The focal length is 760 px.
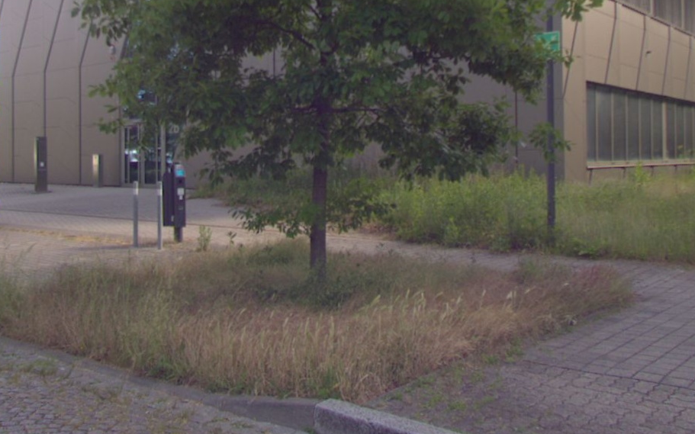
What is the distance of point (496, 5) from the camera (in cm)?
554

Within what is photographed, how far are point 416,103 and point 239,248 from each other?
4538 millimetres

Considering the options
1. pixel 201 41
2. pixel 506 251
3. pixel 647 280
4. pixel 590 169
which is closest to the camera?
pixel 201 41

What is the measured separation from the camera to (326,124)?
7.82 m

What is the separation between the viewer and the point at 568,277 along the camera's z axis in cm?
841

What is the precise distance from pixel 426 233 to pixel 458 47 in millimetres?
6751

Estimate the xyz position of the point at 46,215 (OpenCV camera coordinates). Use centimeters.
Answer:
(-792, -2, 1947)

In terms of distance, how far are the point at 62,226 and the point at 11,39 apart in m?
21.4

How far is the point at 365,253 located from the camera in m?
11.8

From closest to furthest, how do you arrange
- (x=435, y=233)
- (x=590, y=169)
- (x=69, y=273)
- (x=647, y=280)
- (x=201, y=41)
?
(x=201, y=41) → (x=647, y=280) → (x=69, y=273) → (x=435, y=233) → (x=590, y=169)

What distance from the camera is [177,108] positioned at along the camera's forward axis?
762cm

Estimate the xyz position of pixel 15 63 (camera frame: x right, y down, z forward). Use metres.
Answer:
(-15.43, -6.89, 33.70)

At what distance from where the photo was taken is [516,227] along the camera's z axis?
1180 cm

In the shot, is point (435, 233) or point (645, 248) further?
point (435, 233)

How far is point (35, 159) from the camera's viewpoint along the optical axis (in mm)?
32913

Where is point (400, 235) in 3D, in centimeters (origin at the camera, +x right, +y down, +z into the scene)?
(91, 30, 1354)

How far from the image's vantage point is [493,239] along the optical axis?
12.2 m

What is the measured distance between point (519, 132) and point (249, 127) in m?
3.18

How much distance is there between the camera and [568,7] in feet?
17.8

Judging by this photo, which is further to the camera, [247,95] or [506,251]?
[506,251]

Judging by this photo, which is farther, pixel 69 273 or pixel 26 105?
pixel 26 105

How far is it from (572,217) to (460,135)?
552 cm

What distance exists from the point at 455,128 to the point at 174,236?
295 inches
